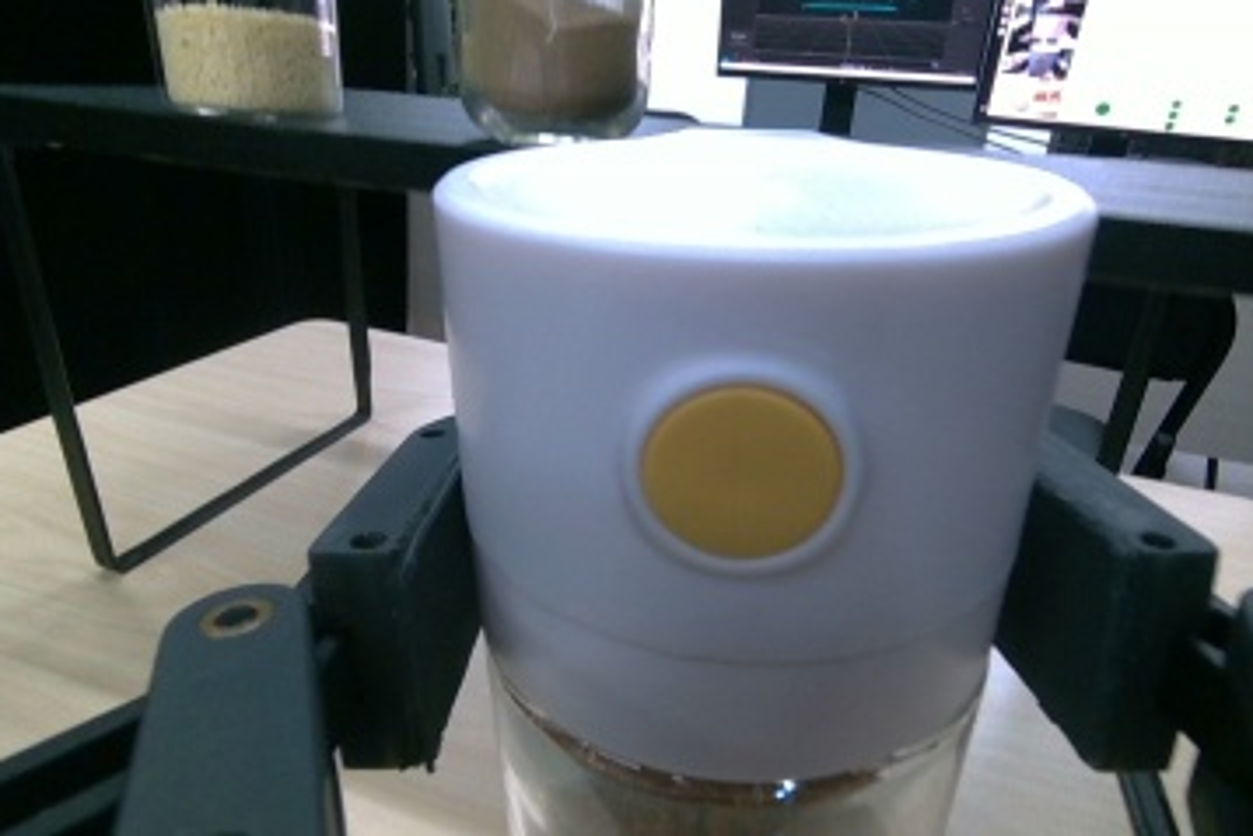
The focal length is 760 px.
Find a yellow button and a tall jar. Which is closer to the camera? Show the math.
Yellow button: at (743, 459), depth ≈ 5.6 cm
Tall jar: at (551, 47), depth ≈ 21.4 cm
Comparison: 5.6 < 21.4
Answer: yellow button
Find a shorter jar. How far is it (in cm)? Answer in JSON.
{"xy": [246, 47], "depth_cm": 24.6}
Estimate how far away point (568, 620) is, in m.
0.068
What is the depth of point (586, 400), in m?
0.057
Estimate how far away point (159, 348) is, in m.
1.474
